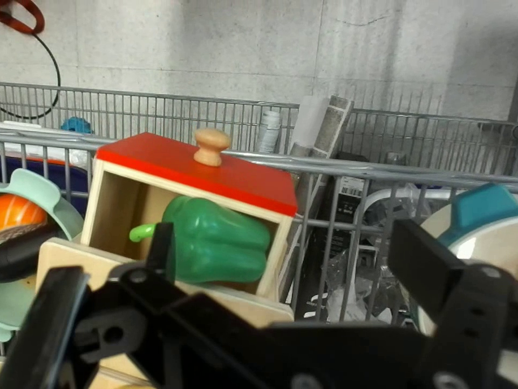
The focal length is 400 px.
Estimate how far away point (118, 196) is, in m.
0.237
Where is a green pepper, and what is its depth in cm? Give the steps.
Position in the image: (222, 238)
Opposite edges: (209, 281), (219, 206)
Size in pixels = √((219 - 209)² + (281 - 206)²) = 76 px
True size ≈ 3.7 cm
Distance = focal length × true size / size in pixels = 400 × 3.7 / 76 = 19.5 cm
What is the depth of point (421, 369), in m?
0.072
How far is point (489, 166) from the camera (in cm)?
87.4
